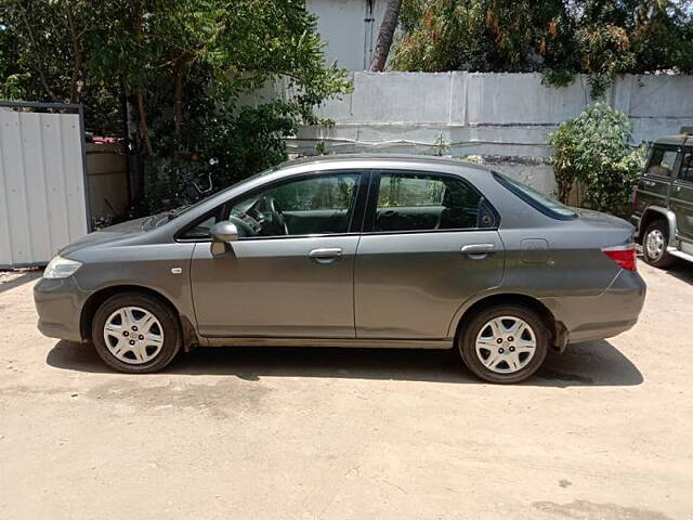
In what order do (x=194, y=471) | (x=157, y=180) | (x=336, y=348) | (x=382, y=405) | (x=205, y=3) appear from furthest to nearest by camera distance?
(x=157, y=180)
(x=205, y=3)
(x=336, y=348)
(x=382, y=405)
(x=194, y=471)

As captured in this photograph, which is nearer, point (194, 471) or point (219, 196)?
point (194, 471)

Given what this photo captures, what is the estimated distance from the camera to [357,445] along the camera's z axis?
367 centimetres

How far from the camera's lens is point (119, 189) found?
10.8 metres

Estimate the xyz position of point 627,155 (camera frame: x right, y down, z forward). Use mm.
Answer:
(4527, -1683, 9750)

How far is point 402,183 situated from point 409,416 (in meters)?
1.71

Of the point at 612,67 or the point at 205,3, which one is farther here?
the point at 612,67

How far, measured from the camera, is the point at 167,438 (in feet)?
12.2

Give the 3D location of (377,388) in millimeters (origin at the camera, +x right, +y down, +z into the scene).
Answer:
(228, 950, 4480)

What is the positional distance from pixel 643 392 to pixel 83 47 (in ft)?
27.6

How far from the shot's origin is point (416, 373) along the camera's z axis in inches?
188

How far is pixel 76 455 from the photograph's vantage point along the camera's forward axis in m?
3.53

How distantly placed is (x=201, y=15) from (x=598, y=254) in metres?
5.90

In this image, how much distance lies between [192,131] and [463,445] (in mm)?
7602

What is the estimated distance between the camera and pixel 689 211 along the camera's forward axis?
7.68 metres

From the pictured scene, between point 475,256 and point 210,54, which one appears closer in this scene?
point 475,256

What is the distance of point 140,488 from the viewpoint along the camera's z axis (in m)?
3.21

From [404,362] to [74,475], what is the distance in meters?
2.61

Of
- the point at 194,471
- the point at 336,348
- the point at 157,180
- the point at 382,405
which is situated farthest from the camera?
the point at 157,180

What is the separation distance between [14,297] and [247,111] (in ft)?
14.8

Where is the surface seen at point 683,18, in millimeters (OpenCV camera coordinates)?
(5917, -4227, 10617)

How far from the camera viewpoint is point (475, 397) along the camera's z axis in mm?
4348

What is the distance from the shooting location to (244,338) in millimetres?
4598
